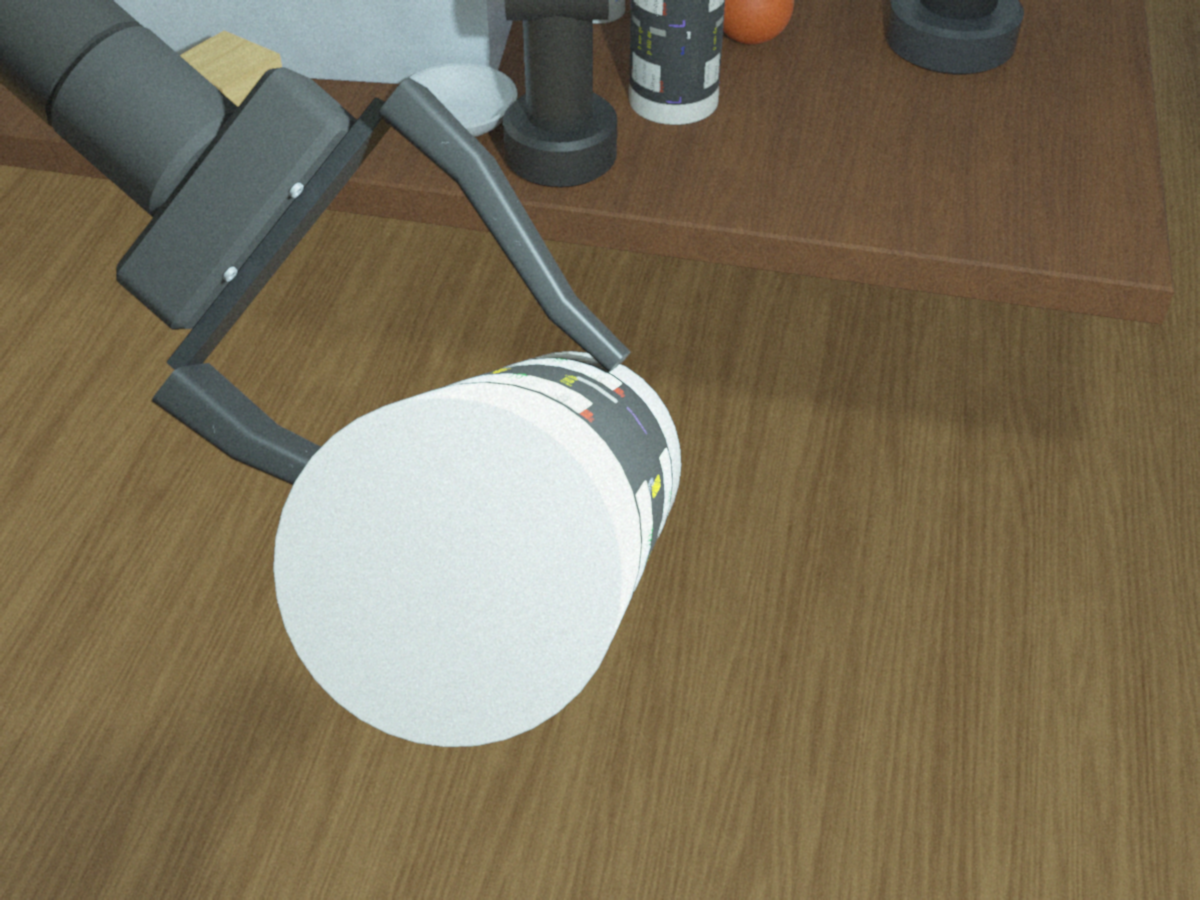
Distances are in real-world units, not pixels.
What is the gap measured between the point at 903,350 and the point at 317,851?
1.101m

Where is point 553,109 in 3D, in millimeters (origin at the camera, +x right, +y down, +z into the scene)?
(-30, -218, 896)

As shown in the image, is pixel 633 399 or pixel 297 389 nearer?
pixel 633 399

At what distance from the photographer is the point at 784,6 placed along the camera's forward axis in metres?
1.016

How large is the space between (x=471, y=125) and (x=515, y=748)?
2.830ft

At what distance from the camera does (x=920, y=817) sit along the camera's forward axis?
153.5 cm

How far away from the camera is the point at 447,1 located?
37.87 inches

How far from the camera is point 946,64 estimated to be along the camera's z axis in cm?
101.3

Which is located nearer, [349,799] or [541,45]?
[541,45]

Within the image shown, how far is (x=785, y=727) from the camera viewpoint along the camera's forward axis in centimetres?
161.4

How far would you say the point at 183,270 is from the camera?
43.6 centimetres

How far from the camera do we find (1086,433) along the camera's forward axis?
194.5 centimetres

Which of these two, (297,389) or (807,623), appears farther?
(297,389)

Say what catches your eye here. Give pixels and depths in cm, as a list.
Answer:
- bottle [476, 546]: 29.7 cm

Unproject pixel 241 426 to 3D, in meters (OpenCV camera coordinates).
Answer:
(-0.114, -0.007, 0.445)

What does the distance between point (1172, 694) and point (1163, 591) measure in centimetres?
15.7

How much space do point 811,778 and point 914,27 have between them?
876 millimetres

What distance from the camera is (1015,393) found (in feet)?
6.562
